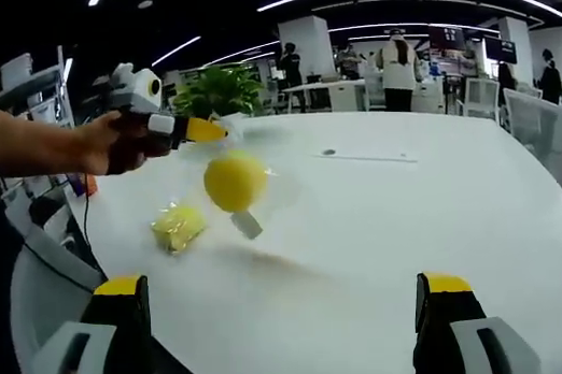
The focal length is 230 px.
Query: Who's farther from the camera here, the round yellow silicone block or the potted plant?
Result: potted plant
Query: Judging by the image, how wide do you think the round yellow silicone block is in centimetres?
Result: 7.6
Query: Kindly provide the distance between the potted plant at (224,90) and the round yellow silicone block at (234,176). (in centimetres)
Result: 64.7
